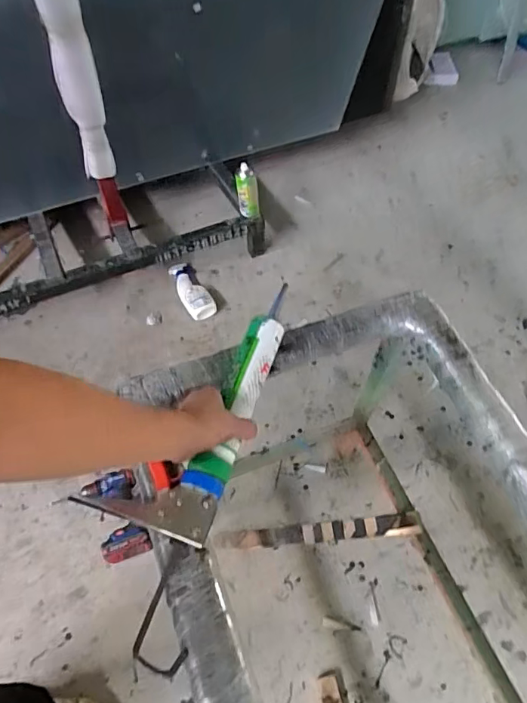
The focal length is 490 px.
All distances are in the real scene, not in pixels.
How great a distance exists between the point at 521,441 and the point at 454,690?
0.83m

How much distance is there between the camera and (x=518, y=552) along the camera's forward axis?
1339 mm

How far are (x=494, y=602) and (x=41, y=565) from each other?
3.873ft

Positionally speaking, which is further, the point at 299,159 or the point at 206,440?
the point at 299,159

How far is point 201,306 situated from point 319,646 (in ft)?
3.46

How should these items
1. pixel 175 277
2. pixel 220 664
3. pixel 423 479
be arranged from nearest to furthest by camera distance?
pixel 220 664 < pixel 423 479 < pixel 175 277

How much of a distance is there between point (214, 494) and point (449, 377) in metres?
0.40

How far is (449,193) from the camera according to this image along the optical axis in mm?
2068

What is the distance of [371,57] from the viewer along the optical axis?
183.3cm

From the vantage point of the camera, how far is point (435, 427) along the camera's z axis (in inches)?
60.15

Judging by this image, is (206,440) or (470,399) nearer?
(206,440)

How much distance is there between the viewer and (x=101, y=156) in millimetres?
1518

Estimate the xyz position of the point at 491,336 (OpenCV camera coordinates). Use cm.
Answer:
(79.2, -5.3, 171.3)

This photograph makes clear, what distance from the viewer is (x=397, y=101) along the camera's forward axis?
2299 millimetres

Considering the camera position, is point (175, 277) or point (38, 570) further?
point (175, 277)

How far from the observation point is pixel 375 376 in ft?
3.65

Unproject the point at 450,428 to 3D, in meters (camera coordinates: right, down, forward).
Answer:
(0.578, 0.237, 1.528)

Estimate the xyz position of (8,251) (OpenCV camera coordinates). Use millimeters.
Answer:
(-1003, -393, 1932)

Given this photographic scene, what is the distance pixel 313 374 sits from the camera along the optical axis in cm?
160.1

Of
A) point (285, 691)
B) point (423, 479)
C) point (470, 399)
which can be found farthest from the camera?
point (423, 479)

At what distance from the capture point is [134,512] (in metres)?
0.58

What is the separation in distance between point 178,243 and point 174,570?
4.242 feet

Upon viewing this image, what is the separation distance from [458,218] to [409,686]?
1.64m
